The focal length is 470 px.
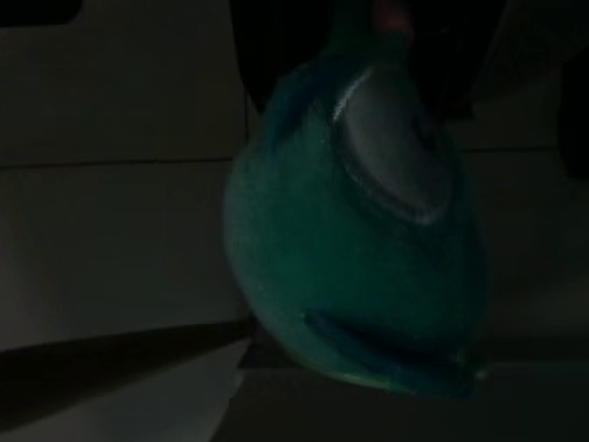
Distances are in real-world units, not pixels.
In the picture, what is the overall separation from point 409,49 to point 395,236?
27 millimetres

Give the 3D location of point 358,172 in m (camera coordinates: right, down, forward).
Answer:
(0.008, -0.006, 0.061)

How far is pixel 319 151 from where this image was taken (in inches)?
2.41

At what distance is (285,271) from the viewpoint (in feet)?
0.224

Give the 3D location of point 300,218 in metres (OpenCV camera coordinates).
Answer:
(0.001, 0.000, 0.065)

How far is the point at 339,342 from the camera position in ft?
0.213

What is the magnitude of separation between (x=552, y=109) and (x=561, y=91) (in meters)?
0.025

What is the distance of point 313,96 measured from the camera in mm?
63

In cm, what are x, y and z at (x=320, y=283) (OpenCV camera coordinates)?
(0.4, 0.9, 6.5)

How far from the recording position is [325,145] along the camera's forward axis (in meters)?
0.061

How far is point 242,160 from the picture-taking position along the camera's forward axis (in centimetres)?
7.0

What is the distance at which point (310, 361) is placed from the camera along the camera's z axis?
7.2cm

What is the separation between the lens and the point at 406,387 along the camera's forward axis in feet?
0.216

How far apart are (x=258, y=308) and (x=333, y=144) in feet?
0.099

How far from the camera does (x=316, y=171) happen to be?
62mm

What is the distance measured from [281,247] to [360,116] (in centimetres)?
2.1
